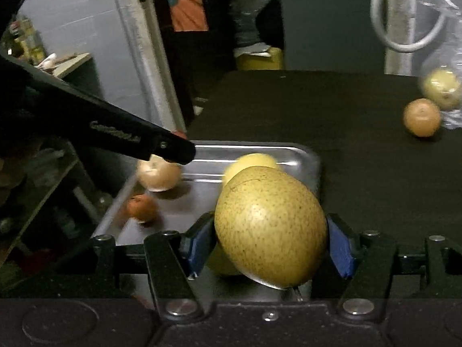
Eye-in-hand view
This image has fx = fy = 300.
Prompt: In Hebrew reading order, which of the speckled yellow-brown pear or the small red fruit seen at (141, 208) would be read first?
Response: The speckled yellow-brown pear

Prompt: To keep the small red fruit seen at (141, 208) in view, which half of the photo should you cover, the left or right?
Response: Right

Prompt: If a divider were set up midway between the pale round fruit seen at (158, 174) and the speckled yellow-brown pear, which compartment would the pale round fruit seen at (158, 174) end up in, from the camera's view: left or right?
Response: Left

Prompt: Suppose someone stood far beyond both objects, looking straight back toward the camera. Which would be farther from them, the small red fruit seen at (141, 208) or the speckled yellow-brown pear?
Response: The speckled yellow-brown pear

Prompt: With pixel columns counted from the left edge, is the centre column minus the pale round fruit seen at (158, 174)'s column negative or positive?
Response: Positive

